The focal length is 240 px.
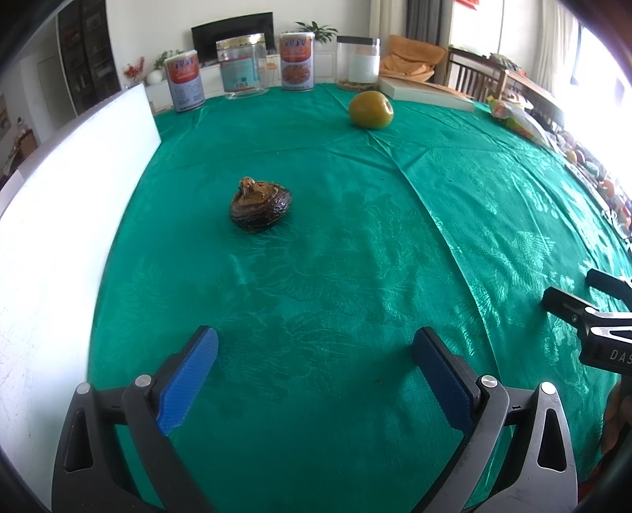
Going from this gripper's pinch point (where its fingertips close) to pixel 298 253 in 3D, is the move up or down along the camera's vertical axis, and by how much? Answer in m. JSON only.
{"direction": "up", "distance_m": 0.039}

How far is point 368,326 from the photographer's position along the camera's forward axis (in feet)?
0.383

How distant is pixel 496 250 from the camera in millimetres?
145

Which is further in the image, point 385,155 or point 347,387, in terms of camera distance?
point 385,155

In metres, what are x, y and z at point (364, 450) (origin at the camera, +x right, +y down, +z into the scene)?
(0.022, 0.083, 0.080)

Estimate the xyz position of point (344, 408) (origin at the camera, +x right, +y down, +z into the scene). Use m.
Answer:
(0.014, 0.066, 0.093)

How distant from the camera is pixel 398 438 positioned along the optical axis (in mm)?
82

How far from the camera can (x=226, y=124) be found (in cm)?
27.9

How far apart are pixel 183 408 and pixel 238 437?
0.108ft

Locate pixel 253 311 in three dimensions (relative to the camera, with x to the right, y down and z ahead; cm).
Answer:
(-3.1, 2.7, 12.2)

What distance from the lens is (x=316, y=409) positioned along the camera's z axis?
93 mm

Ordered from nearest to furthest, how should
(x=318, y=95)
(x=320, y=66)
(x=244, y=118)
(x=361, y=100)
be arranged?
(x=361, y=100) < (x=244, y=118) < (x=318, y=95) < (x=320, y=66)

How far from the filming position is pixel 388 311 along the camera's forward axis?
0.121 metres

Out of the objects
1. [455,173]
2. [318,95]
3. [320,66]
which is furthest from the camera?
[320,66]

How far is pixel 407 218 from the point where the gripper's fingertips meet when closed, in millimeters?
99

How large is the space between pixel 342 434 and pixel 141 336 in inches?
4.69

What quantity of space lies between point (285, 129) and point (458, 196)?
0.661ft

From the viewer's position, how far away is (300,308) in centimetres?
12.4

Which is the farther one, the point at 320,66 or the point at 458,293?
the point at 320,66

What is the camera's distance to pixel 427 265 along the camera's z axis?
0.452ft

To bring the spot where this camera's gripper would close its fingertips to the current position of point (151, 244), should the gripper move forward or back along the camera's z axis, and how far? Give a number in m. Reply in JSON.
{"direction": "forward", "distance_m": 0.021}

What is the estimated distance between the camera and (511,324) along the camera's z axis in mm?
110

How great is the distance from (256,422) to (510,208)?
0.265 metres

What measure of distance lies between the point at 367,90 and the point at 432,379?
1.565 feet

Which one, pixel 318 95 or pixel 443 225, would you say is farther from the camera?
pixel 318 95

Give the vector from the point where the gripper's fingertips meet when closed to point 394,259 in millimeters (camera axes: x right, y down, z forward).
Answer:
(49, -35, 10)

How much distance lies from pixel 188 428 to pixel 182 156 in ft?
0.862
